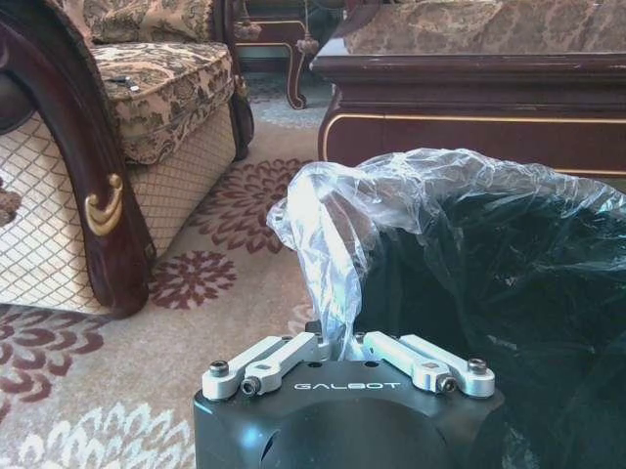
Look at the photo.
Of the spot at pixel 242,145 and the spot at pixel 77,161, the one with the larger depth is the spot at pixel 242,145.
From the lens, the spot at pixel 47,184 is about 0.67 m away.
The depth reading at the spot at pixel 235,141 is 1.45 m.
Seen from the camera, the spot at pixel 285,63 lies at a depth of 2.65 m.
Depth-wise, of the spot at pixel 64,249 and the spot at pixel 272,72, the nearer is the spot at pixel 64,249.
